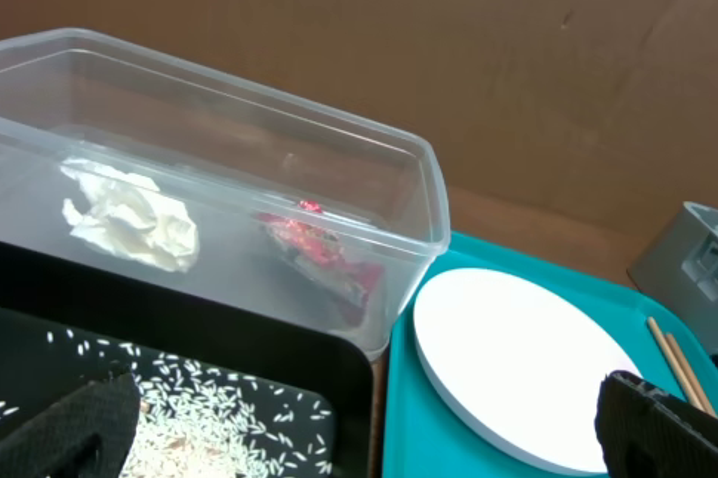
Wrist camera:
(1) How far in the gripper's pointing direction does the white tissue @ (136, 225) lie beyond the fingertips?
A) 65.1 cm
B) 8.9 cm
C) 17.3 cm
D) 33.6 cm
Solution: C
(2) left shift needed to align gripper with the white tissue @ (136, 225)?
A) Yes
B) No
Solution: A
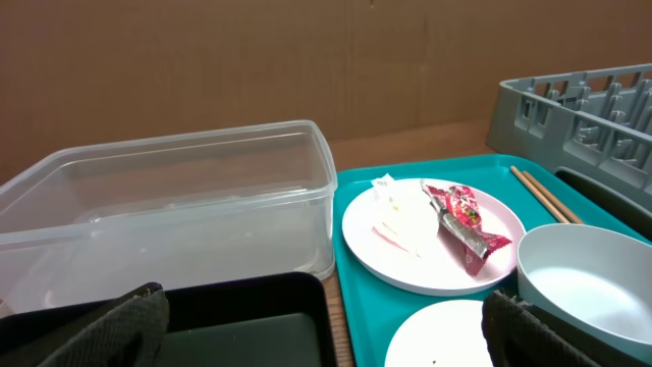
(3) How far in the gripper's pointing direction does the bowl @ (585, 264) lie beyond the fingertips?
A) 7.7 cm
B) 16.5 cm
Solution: B
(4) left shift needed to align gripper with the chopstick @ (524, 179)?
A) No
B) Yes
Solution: A
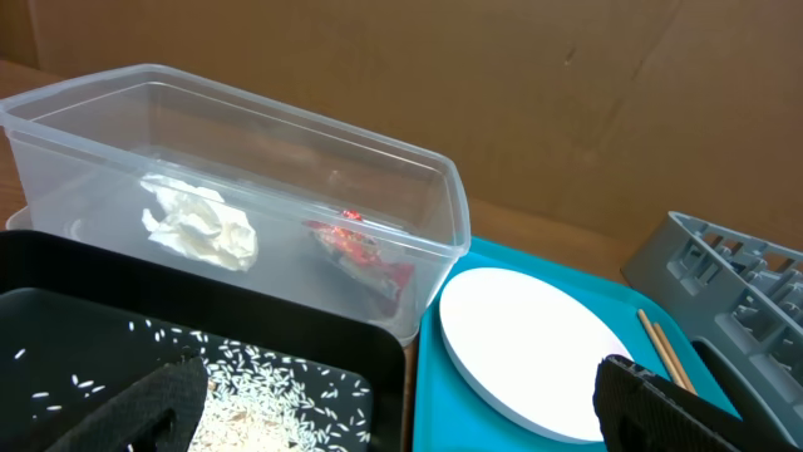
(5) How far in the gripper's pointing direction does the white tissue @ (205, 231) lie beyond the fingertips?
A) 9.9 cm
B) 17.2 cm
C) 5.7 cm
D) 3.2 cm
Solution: B
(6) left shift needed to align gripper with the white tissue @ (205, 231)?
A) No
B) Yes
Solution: B
